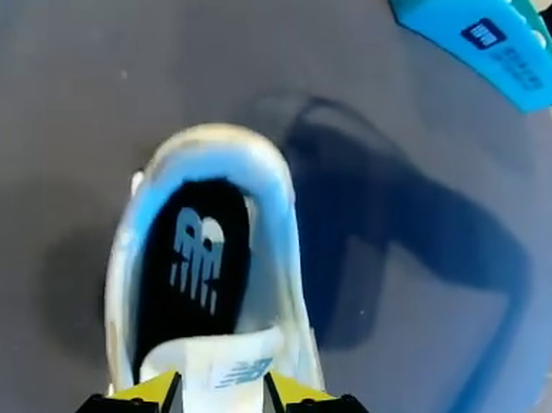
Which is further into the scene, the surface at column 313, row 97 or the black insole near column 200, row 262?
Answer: The surface at column 313, row 97.
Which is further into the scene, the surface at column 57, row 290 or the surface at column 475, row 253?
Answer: The surface at column 475, row 253.
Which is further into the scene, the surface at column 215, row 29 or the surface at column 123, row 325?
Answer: The surface at column 215, row 29.
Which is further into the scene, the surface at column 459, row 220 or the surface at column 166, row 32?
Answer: The surface at column 459, row 220.
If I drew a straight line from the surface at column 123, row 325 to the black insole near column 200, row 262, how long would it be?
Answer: 2.4 inches.
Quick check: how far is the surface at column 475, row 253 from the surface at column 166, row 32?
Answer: 15.7 inches.
